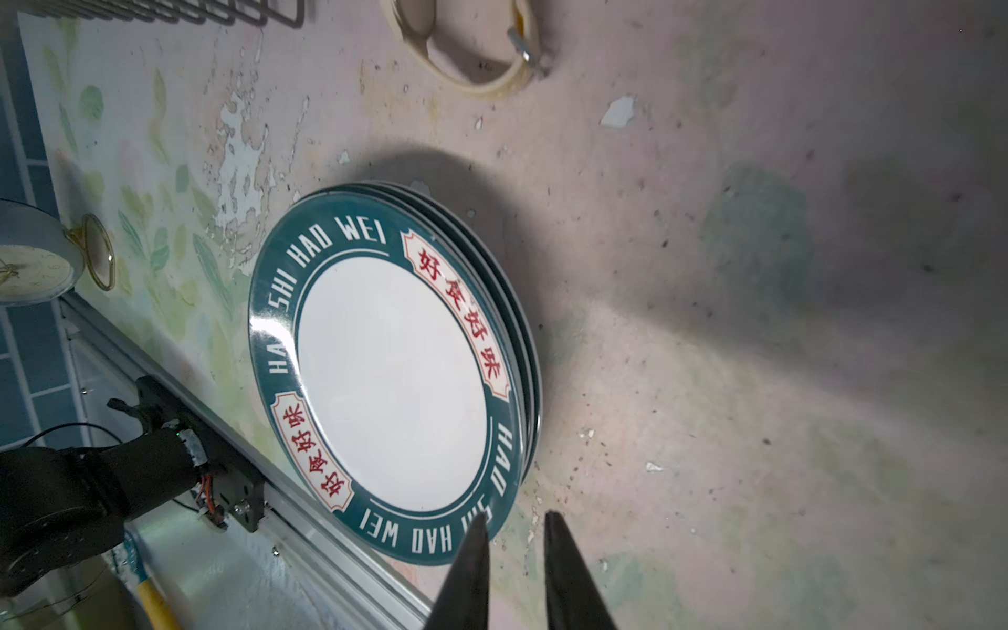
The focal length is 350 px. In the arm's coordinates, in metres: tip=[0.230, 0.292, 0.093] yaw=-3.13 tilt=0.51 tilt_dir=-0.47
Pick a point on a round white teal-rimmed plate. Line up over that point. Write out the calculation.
Round white teal-rimmed plate: pixel (386, 370)
Spot straight below the gripper: (586, 405)
Offset right in the image: about -0.110 m
Offset up in the image: about 0.001 m
Image right, in the arm's axes = (cos(yaw), sin(yaw)) = (cos(-3.13), sin(-3.13)) = (-1.000, -0.012)
Image up, in the arm's axes = (-sin(yaw), cos(yaw)) = (0.012, -1.000)
Move = offset right * image right + offset up * image up = -0.110 * (-1.000, -0.012) + 0.001 * (0.012, -1.000) = (0.110, 0.000) m
Target = tip + move = (0.230, 0.292) + (0.110, 0.000) = (0.340, 0.292) m
Length of the move = sqrt(0.110^2 + 0.000^2) = 0.110 m
Lined up before the move (within 0.02 m)? 0.110 >= 0.02, so no
